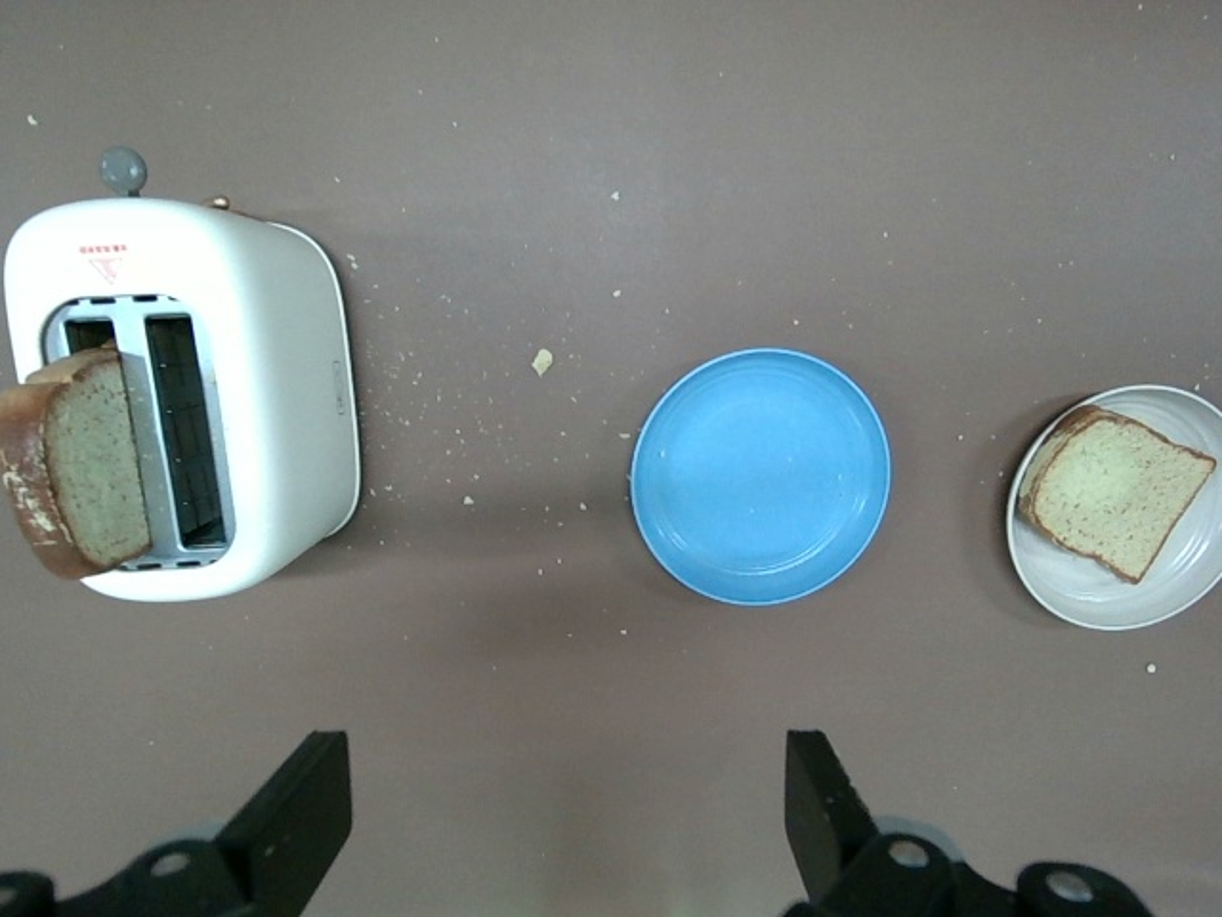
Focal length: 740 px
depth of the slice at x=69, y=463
about 34.7 centimeters
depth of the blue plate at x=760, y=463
about 58.0 centimeters
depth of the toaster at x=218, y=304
about 39.3 centimeters
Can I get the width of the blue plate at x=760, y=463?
about 20.0 centimeters
